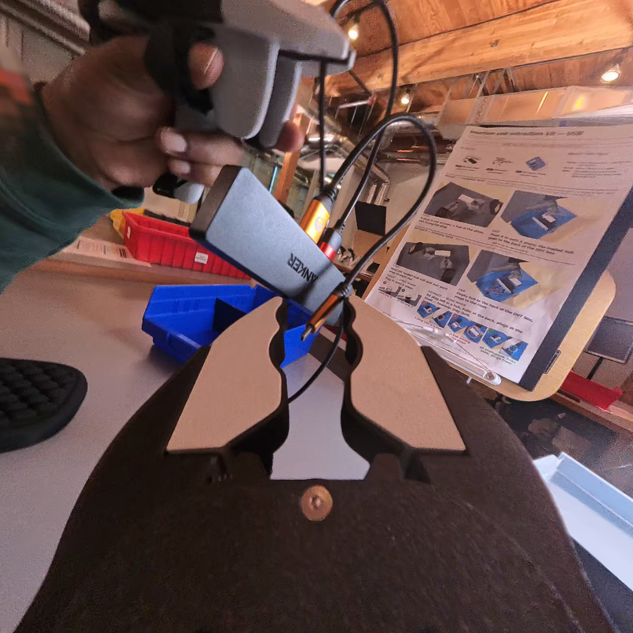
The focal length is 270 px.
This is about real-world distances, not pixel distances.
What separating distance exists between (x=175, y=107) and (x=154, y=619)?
0.22m

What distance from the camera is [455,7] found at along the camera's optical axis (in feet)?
8.53

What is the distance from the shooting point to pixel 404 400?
7.4 cm

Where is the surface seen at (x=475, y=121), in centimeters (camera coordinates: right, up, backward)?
(174.1, 213.3, -290.0)

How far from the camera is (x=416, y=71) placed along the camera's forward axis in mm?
3126

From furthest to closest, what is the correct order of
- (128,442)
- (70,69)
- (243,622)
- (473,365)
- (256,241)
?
(473,365)
(70,69)
(256,241)
(128,442)
(243,622)

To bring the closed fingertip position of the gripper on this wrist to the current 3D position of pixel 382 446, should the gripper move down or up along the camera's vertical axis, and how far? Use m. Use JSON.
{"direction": "down", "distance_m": 0.041}

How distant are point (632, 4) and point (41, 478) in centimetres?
394.4

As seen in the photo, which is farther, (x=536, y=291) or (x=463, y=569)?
(x=536, y=291)

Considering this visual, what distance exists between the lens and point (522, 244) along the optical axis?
1.450 ft

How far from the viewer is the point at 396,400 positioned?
0.243ft

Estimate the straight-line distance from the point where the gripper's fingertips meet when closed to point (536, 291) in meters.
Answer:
0.44

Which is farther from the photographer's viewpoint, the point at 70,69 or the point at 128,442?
the point at 70,69

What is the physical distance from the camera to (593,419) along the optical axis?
1.19 metres

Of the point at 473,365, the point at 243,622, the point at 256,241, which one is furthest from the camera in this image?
the point at 473,365

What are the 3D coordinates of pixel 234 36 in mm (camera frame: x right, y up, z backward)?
(-37, 127, -121)

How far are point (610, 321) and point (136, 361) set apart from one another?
3.06m

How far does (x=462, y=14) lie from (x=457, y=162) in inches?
142.25

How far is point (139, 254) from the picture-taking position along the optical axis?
0.79 meters

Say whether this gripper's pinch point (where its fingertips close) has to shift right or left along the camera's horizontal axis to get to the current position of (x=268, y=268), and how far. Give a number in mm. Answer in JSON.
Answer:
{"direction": "left", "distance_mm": 21}

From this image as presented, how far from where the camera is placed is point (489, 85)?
3.34m

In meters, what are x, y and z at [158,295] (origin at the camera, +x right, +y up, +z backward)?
(-0.269, 0.036, -0.451)

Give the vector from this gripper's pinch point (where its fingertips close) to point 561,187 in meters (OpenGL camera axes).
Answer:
(0.402, 0.203, -0.291)

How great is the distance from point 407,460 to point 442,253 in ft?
1.69

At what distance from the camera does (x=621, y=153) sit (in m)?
0.40

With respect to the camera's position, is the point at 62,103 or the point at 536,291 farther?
the point at 536,291

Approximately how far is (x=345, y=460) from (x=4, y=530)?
317 millimetres
